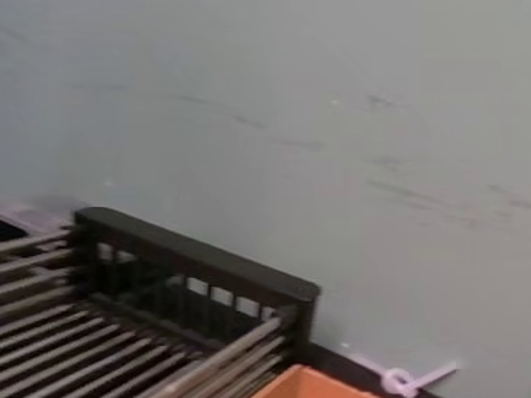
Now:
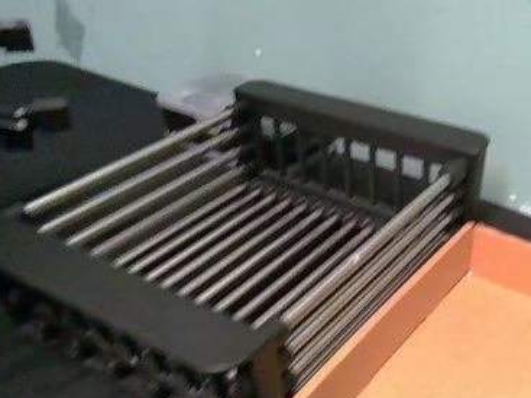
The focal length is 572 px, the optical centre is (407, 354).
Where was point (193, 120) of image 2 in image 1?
[23, 234]
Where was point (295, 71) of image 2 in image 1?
[145, 205]
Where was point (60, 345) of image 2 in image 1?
out of view
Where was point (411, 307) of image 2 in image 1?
out of view
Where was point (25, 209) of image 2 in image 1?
out of view
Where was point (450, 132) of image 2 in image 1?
[286, 280]
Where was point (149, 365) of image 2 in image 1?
out of view
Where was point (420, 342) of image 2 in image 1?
out of view
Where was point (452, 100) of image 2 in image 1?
[293, 252]
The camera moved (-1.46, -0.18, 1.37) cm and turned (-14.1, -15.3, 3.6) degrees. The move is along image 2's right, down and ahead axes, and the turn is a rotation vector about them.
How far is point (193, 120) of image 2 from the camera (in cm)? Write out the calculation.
Match in image 1: (23, 234)
Lens distortion: small
Without the rotation = (23, 234) rotated by (14.1, 15.3, -3.6) degrees = (186, 122)
Disparity in x = 186 − 193 = -7 px, too small to triangulate
Estimated depth ≈ 53.7 cm
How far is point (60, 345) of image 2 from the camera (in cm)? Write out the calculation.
Match in image 1: out of view, so can't triangulate
Estimated depth ≈ 34.8 cm
